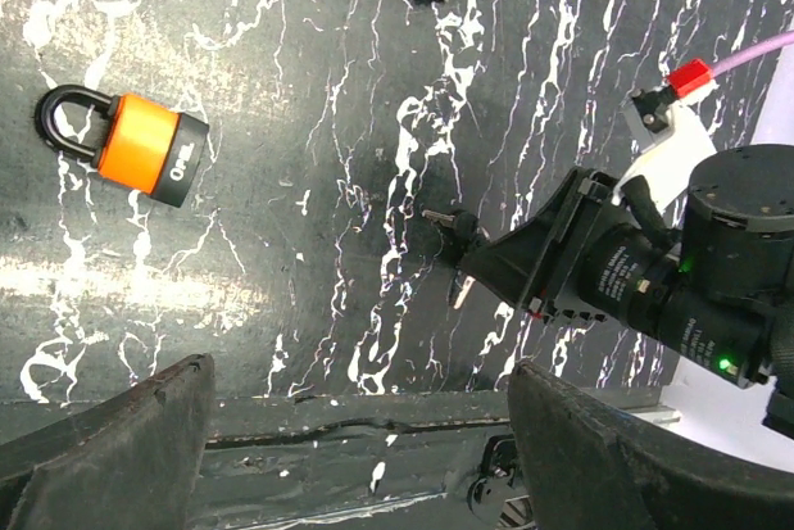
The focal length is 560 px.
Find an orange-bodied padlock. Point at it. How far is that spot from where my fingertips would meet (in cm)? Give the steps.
Where the fingertips would meet: pixel (358, 371), depth ≈ 14.9 cm
Orange-bodied padlock: pixel (148, 153), depth ≈ 26.7 cm
Ahead = object depth − fingertip depth = 26.7 − 14.9 = 11.8 cm
Right of the fingertips ≈ -10.4 cm
Down from the fingertips ≈ -9.1 cm
Total distance = √(ahead² + right² + down²) = √(11.8² + (-10.4)² + (-9.1)²) = 18.2 cm
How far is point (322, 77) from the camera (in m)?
0.33
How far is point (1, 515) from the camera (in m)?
0.07
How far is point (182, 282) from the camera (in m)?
0.32
